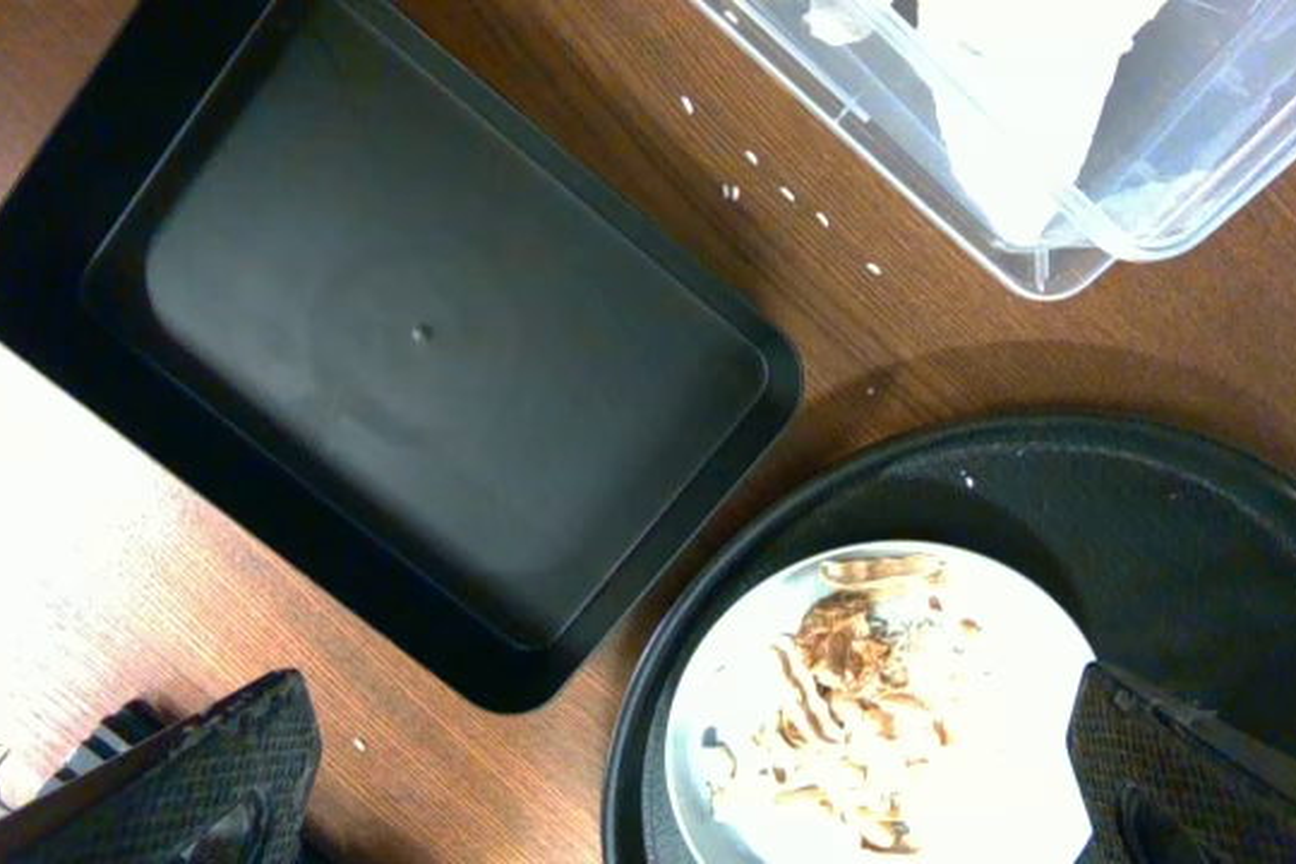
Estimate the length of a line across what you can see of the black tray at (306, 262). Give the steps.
Physical span ≈ 28.0 cm
Edges: (85, 89), (681, 546)
Apparent span = √((681 - 85)² + (546 - 89)²) = 751 px
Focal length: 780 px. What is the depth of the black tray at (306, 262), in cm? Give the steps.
Depth = focal length × physical span / apparent span = 780 × 28.0 / 751 = 29.1 cm
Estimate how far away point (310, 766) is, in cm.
9.5
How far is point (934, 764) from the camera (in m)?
0.339
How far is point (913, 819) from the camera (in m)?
0.343
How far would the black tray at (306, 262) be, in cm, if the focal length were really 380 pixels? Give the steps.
Depth = focal length × physical span / apparent span = 380 × 28.0 / 751 = 14.2 cm
